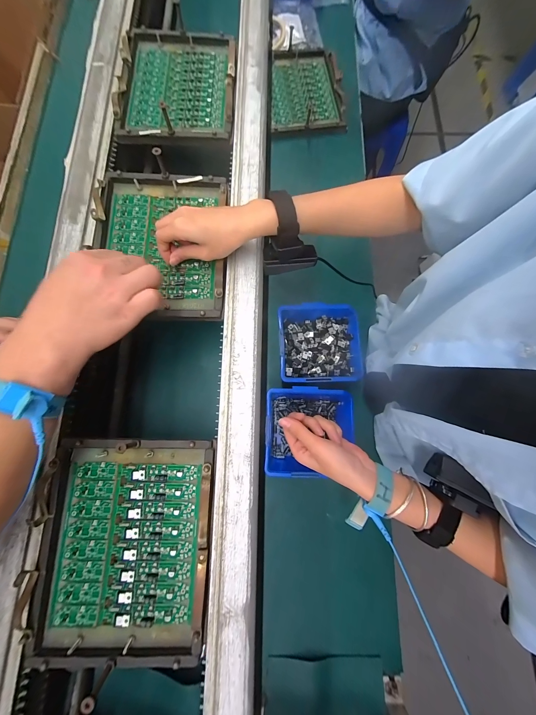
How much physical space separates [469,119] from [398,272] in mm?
1076

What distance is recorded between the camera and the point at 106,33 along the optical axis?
41.1 centimetres

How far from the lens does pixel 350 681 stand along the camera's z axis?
1.146 ft

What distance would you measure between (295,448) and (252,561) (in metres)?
0.129

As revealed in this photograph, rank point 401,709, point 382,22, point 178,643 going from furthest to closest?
1. point 382,22
2. point 401,709
3. point 178,643

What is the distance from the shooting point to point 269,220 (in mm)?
292

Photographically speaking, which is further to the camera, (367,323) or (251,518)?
(367,323)

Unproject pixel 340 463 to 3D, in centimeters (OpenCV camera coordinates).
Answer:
(8.1, 11.9, 28.0)

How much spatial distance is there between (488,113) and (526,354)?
2100mm

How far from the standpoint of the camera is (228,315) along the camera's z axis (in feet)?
1.091

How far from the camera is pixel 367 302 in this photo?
47.3cm

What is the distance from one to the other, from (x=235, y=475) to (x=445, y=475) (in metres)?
0.228

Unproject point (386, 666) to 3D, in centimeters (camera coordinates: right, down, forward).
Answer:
(16.9, 43.8, 35.3)

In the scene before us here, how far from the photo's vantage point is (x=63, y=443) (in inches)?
11.44

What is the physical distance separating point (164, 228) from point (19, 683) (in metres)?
0.511

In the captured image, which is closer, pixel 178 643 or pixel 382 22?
pixel 178 643

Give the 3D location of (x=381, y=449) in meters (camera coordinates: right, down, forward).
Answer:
(0.185, 0.149, 0.404)

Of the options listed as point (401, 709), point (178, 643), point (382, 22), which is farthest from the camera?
point (382, 22)

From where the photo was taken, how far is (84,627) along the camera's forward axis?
0.264 m

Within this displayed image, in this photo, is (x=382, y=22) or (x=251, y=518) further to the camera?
(x=382, y=22)

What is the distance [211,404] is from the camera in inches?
16.12

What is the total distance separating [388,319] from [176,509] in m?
0.414

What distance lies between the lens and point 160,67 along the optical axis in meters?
0.417
